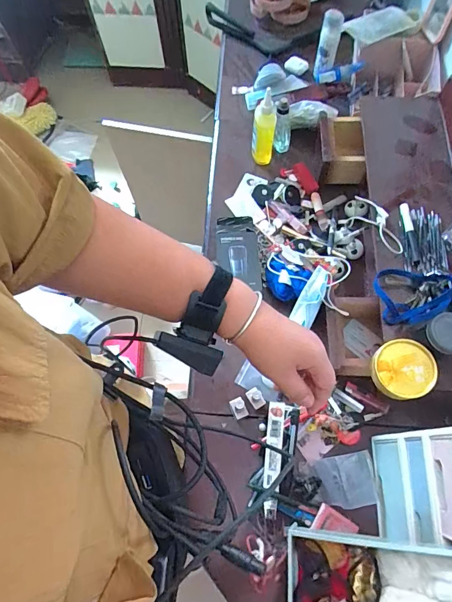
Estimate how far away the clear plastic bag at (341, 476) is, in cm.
57.1
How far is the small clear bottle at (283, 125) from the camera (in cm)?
80.5
